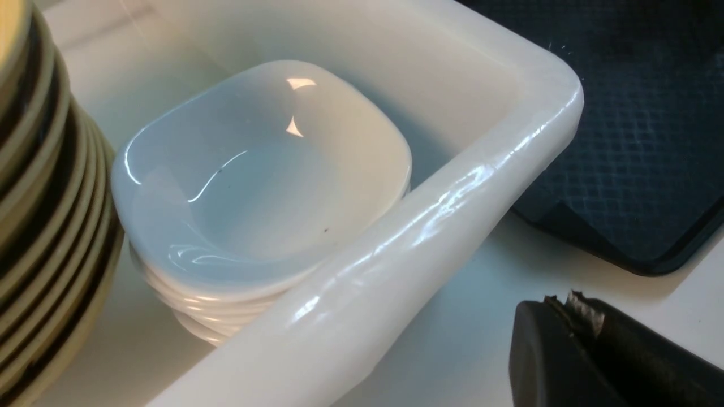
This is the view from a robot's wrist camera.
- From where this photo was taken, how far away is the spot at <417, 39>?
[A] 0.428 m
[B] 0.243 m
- [B]
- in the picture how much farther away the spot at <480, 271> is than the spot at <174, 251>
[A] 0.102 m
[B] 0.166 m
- [A]
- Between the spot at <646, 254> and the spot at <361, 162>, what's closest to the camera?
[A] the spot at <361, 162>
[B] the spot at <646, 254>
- [A]
